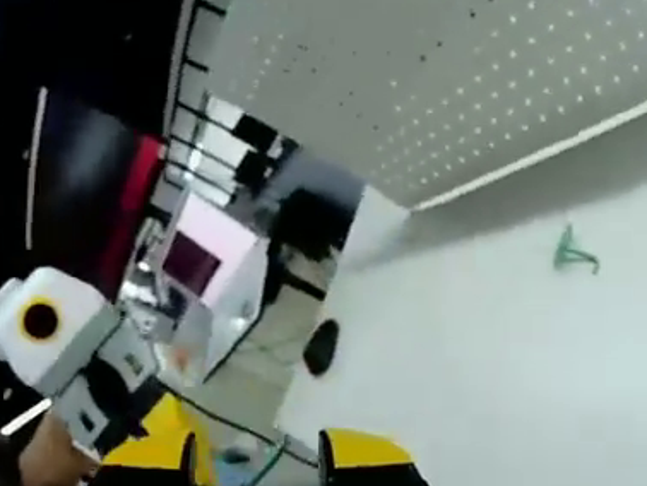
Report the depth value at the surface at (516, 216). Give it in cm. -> 36.8 cm
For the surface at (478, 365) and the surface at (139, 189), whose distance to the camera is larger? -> the surface at (139, 189)
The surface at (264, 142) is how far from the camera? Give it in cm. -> 300.4 cm
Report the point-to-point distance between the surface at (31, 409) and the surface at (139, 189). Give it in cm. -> 534.4 cm
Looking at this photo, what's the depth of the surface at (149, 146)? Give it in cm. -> 67.1 cm
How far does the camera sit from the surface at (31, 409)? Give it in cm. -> 357.5 cm
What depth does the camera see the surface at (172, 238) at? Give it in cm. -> 95.5 cm
